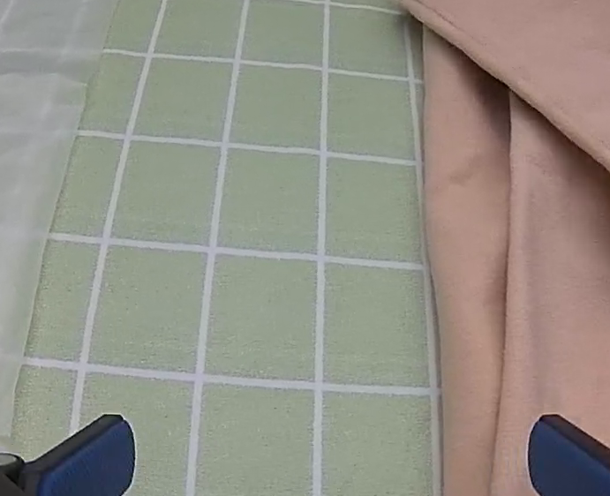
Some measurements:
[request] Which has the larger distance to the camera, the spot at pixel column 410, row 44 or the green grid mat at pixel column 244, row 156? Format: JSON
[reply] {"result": "spot at pixel column 410, row 44"}
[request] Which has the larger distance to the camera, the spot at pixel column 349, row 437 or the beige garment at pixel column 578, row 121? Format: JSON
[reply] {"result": "beige garment at pixel column 578, row 121"}
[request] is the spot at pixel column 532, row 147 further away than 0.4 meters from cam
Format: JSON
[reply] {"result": false}
